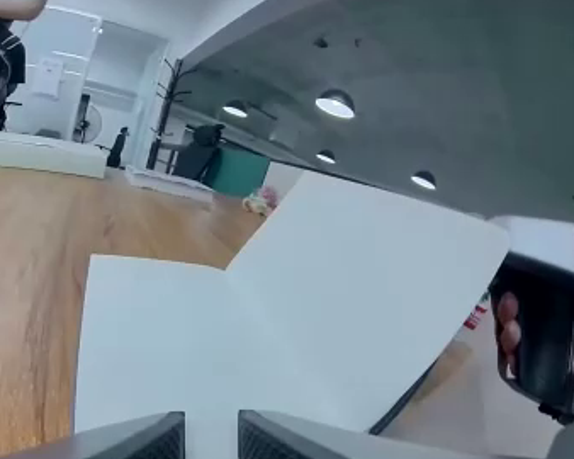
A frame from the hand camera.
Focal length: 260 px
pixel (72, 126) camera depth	2.4 m
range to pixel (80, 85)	2.3 m
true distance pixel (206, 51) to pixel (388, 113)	3.1 m
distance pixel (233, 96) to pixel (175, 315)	5.8 m
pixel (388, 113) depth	4.4 m
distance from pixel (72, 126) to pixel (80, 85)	0.5 m
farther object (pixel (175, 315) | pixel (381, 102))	pixel (381, 102)
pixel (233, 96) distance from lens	5.1 m
